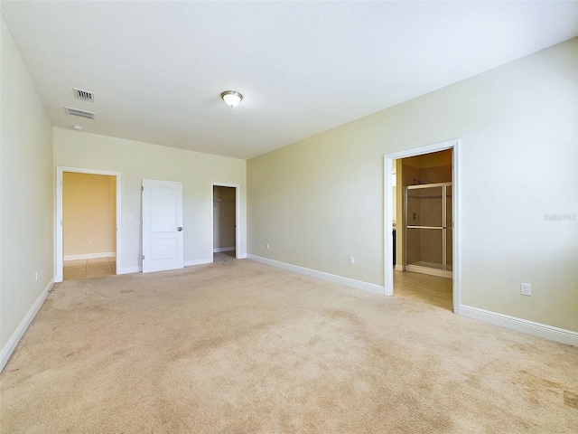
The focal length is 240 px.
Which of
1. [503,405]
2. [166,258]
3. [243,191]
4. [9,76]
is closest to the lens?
[503,405]

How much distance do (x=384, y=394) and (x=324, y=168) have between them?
3.66 m

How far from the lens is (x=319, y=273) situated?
15.4 ft

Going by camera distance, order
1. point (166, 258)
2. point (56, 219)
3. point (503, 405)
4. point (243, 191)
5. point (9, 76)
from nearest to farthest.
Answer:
point (503, 405) < point (9, 76) < point (56, 219) < point (166, 258) < point (243, 191)

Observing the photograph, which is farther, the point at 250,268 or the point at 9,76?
the point at 250,268

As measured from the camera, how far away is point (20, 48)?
90.7 inches

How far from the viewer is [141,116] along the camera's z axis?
12.7ft

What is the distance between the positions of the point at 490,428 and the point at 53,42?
14.6 ft

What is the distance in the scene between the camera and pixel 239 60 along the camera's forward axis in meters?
2.50

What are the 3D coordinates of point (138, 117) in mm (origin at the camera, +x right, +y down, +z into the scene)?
(-2449, -1611, 3943)

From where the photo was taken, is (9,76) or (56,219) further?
(56,219)

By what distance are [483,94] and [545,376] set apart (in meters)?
2.75

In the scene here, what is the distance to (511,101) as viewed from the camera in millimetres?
2566

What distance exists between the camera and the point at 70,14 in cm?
194

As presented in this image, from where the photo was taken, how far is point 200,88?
3031 mm

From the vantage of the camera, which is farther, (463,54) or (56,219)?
(56,219)

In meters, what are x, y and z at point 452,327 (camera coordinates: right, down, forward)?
(1.76, 1.19, 2.61)

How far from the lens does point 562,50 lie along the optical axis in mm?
2295

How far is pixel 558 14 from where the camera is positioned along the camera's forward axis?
1.96 metres

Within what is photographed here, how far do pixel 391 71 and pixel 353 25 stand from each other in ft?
2.89

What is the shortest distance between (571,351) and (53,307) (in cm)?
570

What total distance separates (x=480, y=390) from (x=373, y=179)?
277 centimetres

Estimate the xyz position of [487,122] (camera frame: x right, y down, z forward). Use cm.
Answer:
(222, -106, 272)
